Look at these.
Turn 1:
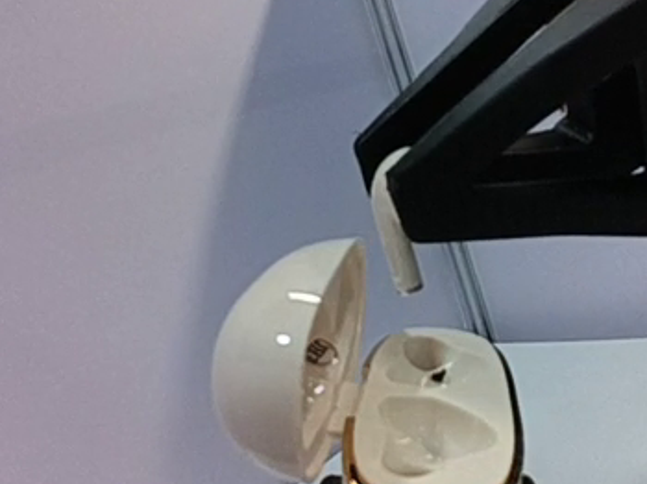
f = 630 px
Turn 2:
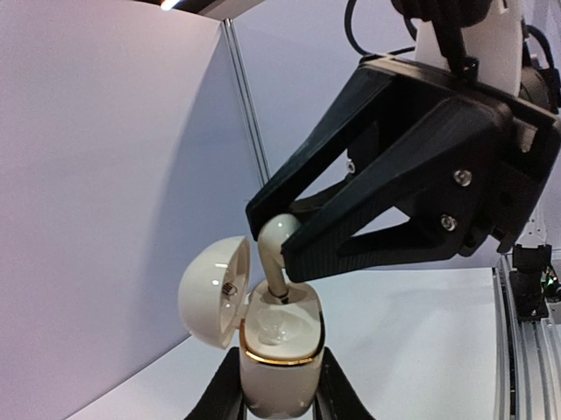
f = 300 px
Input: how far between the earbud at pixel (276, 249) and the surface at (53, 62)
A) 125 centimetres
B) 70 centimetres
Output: B)
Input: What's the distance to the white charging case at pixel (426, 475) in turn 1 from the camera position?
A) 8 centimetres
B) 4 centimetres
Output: A)
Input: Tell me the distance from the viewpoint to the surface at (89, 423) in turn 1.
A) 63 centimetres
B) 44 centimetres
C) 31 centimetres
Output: A)
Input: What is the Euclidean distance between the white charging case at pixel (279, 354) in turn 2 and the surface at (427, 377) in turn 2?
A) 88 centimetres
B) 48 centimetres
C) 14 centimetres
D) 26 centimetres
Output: B)
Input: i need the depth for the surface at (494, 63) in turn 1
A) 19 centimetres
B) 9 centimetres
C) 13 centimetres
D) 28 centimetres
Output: C)
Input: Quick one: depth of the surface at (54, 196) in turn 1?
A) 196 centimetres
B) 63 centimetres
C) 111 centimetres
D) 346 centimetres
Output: B)
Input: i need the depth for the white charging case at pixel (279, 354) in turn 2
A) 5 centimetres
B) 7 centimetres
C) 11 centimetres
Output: B)
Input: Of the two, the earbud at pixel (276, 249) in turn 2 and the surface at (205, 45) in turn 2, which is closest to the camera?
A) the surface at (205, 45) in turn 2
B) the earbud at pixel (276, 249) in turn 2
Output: B)
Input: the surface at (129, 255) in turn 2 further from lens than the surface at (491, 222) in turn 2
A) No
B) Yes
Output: B)
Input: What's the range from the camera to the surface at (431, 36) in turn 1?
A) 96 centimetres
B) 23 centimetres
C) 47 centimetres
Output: A)
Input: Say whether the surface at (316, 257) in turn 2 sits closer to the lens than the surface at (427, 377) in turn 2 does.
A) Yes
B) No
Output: A)
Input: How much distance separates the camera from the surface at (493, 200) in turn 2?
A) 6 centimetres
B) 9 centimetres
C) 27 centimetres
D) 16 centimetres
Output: B)
